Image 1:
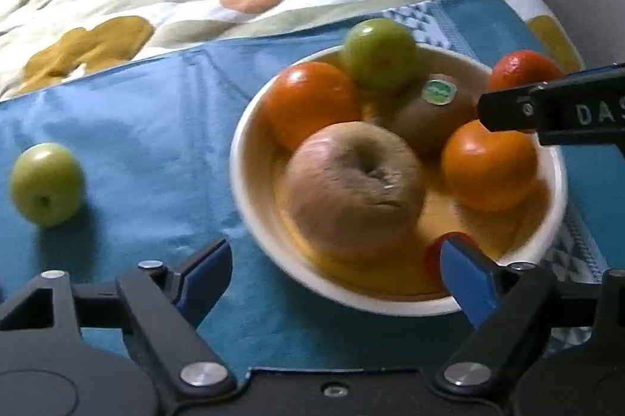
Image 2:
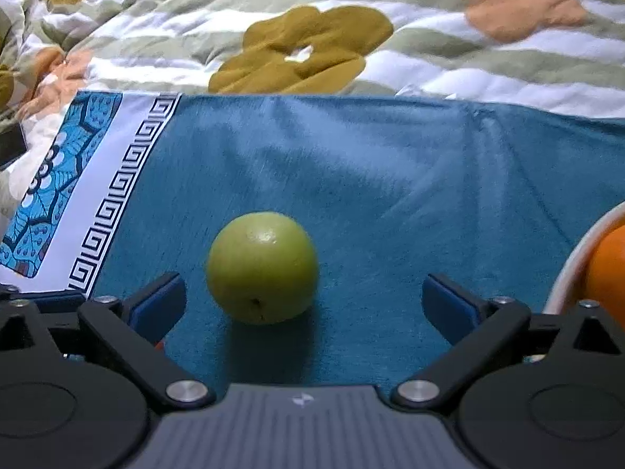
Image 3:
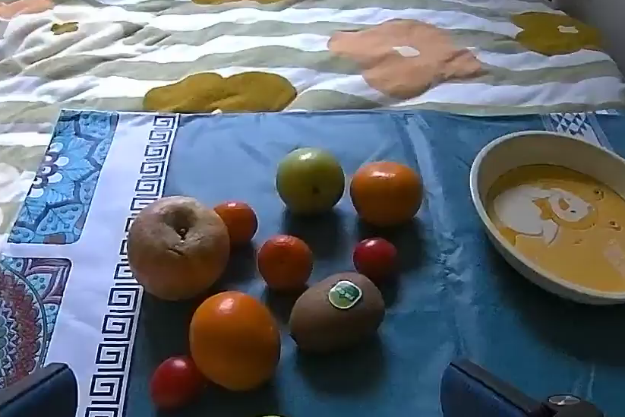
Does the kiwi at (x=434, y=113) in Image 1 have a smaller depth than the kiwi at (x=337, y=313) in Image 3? yes
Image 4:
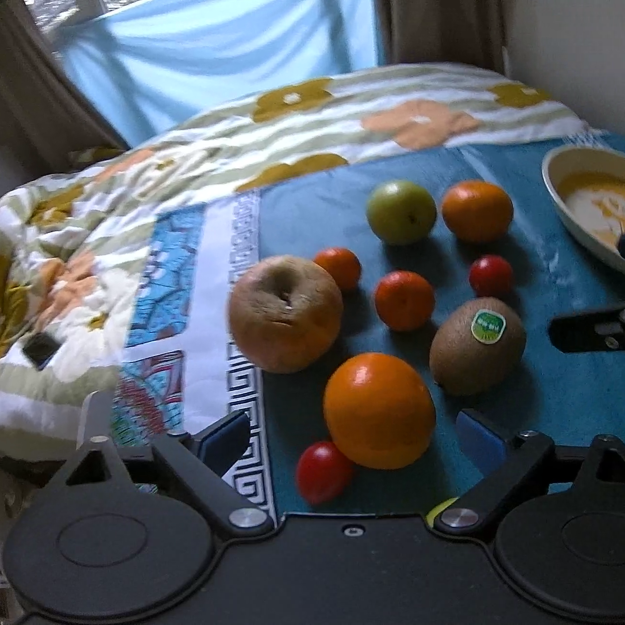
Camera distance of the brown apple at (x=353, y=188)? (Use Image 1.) 7.9 inches
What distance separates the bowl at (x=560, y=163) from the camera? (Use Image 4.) 11.4 inches
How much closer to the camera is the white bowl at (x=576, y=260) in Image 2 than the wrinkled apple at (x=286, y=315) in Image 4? 1.9 inches
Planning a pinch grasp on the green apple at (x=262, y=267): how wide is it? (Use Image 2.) 2.1 inches
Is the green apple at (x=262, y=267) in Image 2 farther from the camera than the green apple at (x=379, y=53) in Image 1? no
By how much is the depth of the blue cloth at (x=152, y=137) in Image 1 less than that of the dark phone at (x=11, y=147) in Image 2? 14.3 inches
